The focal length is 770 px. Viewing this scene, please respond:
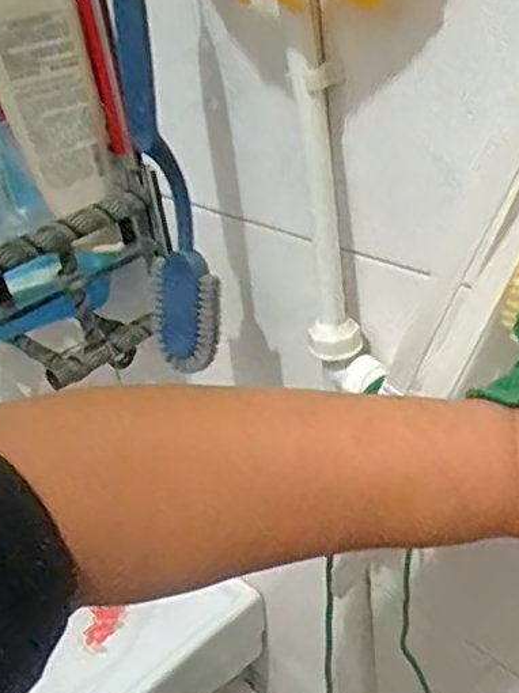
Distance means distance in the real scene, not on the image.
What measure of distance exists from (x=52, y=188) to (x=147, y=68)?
7.44 inches

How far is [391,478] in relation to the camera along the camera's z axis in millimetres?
299

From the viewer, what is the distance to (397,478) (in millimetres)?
299

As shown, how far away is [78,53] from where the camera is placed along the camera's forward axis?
0.57m

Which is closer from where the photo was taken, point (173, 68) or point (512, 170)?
point (512, 170)

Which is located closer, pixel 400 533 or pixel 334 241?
pixel 400 533

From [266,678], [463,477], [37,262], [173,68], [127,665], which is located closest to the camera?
[463,477]

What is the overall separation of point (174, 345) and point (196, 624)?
0.36 meters

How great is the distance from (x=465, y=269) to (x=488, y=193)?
0.04m

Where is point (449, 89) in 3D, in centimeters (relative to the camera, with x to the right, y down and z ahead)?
(9.1, -12.3, 36.6)

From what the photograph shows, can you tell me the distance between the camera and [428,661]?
25.46 inches

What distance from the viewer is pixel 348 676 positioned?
740 mm

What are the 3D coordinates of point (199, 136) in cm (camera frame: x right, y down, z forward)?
(-3.9, -13.8, 50.8)

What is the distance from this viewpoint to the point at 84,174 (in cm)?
59.6

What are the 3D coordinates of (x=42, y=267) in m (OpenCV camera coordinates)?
(-0.163, -0.060, 0.588)

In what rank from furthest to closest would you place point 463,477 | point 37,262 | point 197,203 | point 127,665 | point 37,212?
1. point 127,665
2. point 37,212
3. point 37,262
4. point 197,203
5. point 463,477

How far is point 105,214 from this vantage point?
59.2 cm

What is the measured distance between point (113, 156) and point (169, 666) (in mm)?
482

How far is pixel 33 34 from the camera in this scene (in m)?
0.57

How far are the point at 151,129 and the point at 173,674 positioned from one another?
21.23 inches

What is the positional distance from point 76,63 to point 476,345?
0.38 m

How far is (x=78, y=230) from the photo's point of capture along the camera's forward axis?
0.58 m

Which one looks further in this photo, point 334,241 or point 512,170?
point 334,241
